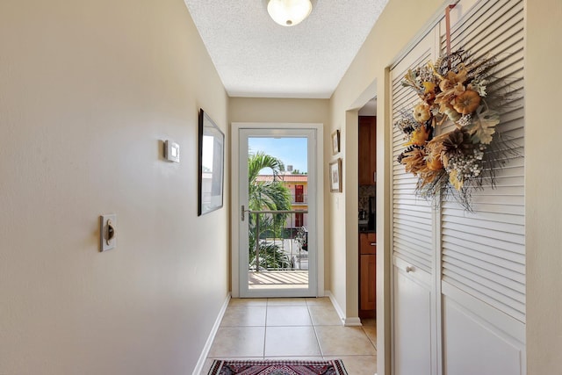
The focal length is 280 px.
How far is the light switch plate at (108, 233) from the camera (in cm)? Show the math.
Opposite edges: (108, 214), (107, 250)
Actual size ≈ 11.4 cm
Size in pixels = sqrt((108 - 107)^2 + (250 - 214)^2) = 36 px
Distance from the camera = focal length * actual size / size in pixels = 280 * 11.4 / 36 = 88.7 cm
